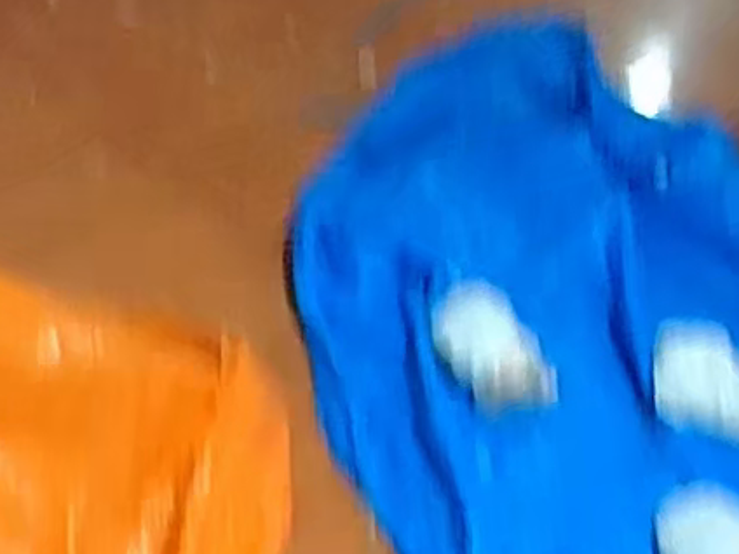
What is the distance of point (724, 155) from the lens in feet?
4.776

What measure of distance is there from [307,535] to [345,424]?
0.616 feet

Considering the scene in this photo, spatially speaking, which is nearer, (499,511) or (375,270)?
(499,511)

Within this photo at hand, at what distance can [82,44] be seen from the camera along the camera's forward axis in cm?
180.4

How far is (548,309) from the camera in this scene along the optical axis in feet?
4.299

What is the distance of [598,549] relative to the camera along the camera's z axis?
1.079 m

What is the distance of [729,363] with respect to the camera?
124.5cm

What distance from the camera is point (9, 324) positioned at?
0.783m

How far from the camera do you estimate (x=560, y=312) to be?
1.324 metres

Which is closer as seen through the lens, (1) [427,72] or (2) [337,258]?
(2) [337,258]

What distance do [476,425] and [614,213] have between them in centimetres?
43.0

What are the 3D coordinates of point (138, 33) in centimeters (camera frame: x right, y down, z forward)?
(-43.6, -45.9, 184.2)

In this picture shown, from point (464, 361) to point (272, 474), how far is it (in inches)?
15.53

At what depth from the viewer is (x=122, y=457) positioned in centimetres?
86.8

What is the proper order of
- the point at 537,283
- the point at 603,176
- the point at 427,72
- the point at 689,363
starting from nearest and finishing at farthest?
1. the point at 689,363
2. the point at 537,283
3. the point at 603,176
4. the point at 427,72

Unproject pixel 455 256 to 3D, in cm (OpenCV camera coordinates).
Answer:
(12.3, -2.9, 139.7)

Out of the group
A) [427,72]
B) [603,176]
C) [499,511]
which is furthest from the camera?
[427,72]

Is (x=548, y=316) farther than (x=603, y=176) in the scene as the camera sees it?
No

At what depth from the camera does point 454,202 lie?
4.920ft

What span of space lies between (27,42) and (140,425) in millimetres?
1157

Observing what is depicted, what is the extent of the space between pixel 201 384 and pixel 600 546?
1.605 feet

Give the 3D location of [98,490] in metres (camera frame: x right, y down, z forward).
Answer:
(-0.236, 0.186, 0.850)

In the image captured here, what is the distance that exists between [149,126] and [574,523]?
93.5cm
